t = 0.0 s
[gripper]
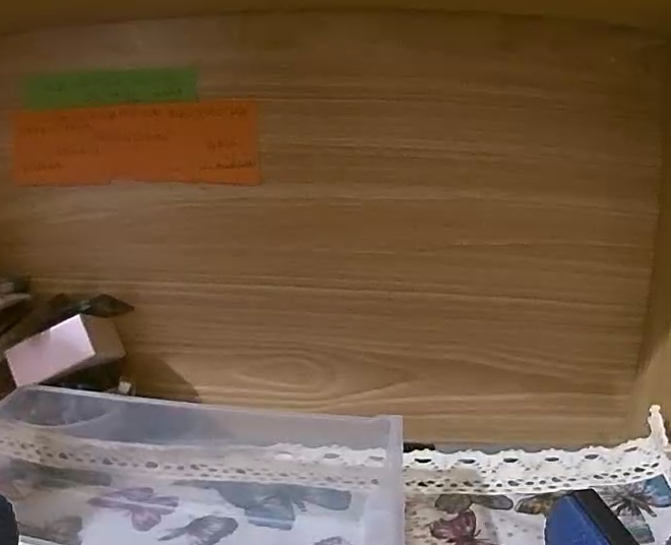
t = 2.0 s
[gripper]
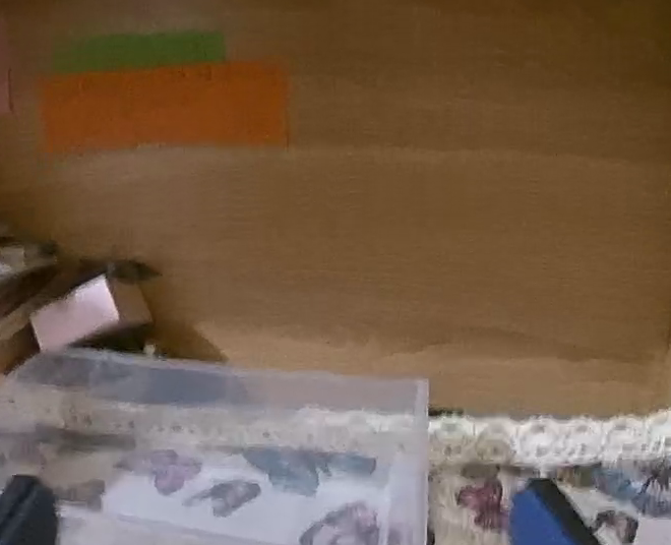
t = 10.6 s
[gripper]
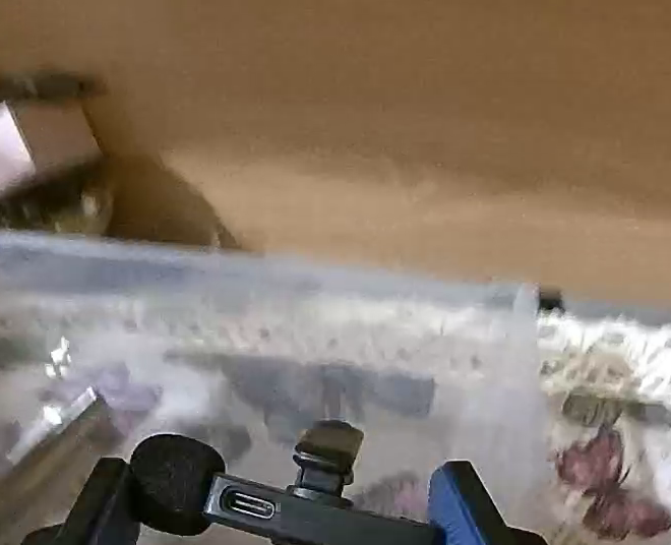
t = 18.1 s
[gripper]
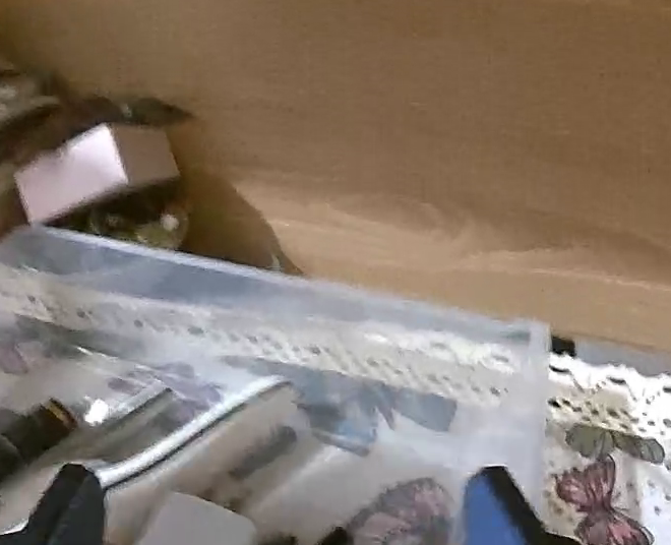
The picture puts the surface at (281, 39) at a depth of 33.3 cm.
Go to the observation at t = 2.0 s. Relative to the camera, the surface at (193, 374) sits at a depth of 38.2 cm.
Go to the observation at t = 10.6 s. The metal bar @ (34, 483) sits 20.8 cm from the camera.
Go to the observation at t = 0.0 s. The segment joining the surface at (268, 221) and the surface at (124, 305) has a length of 13.6 cm.
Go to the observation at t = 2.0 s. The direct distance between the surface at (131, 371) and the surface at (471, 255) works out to 26.0 cm.
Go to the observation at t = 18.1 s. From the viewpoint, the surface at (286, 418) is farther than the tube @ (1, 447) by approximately 4.7 cm.
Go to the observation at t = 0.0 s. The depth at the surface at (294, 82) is 44.7 cm.
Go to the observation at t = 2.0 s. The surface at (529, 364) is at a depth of 48.8 cm.
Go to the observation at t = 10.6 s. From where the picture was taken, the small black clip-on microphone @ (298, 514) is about 10.6 cm away.
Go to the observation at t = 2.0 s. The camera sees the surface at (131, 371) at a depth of 38.8 cm.
